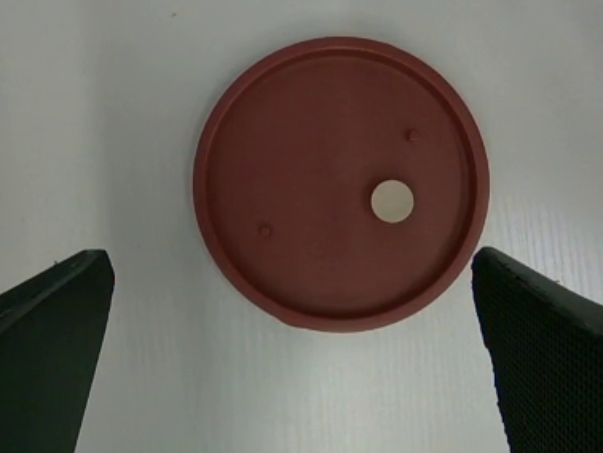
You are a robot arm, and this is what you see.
Which is at less depth: the surface at (21, 359) or the surface at (279, 413)?

the surface at (21, 359)

distance camera the dark-red lid at (342, 181)
Report lengths in mm.

313 mm

Give me the direct distance from the dark-red lid at (342, 181) to the surface at (348, 300). Report lengths in mm.

60 mm

So is the surface at (204, 70) further from the camera than 200 mm, would you say?

yes

